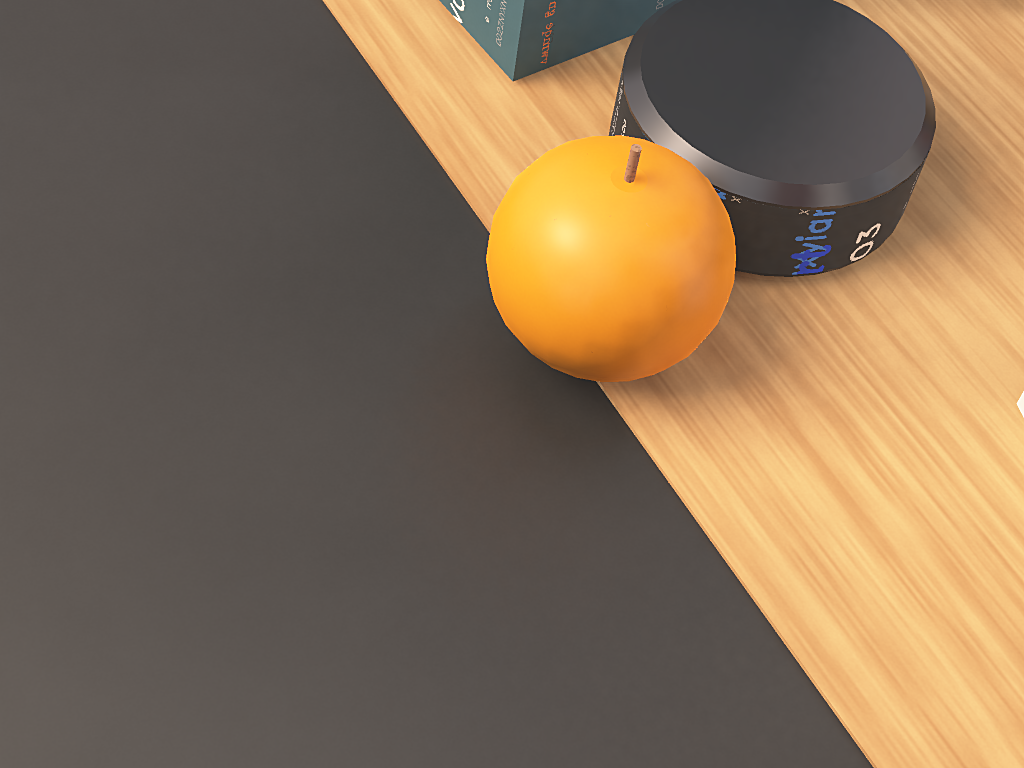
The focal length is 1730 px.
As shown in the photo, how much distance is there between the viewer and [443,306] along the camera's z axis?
17.64 inches

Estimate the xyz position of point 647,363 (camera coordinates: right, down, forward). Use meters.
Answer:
(0.032, -0.005, 0.411)

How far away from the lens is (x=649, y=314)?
0.399 metres

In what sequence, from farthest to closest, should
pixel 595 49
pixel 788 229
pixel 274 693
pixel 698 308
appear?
1. pixel 595 49
2. pixel 788 229
3. pixel 698 308
4. pixel 274 693

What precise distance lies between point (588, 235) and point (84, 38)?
18.2cm

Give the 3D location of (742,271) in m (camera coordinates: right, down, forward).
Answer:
(0.061, -0.030, 0.459)

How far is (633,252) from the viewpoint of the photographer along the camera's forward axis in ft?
1.297

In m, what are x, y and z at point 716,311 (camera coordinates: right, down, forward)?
(0.049, -0.017, 0.413)

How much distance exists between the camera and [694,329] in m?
0.409

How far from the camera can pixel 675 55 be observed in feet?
1.516

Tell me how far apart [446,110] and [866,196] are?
0.402 feet

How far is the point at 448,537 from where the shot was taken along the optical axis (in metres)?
0.406

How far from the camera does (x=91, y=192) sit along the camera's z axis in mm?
459

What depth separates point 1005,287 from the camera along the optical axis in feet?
1.548

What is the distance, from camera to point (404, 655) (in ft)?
1.266

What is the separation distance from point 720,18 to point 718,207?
84 millimetres

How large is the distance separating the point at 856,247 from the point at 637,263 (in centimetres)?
9.0

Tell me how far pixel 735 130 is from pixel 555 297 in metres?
0.081

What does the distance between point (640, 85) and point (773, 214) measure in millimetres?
50

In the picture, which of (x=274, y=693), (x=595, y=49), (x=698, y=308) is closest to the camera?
(x=274, y=693)

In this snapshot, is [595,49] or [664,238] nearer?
[664,238]

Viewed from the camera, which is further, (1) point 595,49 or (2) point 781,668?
(1) point 595,49
